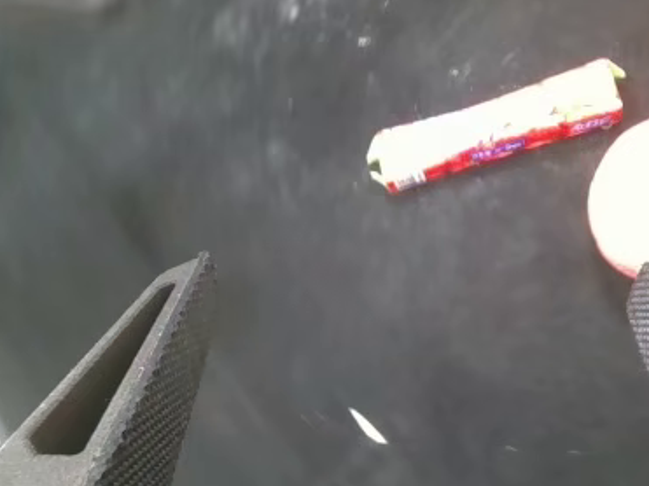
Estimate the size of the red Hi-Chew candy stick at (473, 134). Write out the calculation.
Physical span ≈ 13.7 cm
Endpoints: (369, 169), (616, 88)
Apparent span = √((616 - 369)² + (169 - 88)²) = 260 px
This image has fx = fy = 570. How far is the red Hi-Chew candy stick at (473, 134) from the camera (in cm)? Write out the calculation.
Depth = focal length × physical span / apparent span = 570 × 13.7 / 260 = 30.0 cm
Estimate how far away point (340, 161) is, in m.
0.34
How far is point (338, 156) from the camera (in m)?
0.34
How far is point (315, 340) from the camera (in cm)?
32.1
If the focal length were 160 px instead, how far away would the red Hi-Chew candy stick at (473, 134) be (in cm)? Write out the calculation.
Depth = focal length × physical span / apparent span = 160 × 13.7 / 260 = 8.4 cm
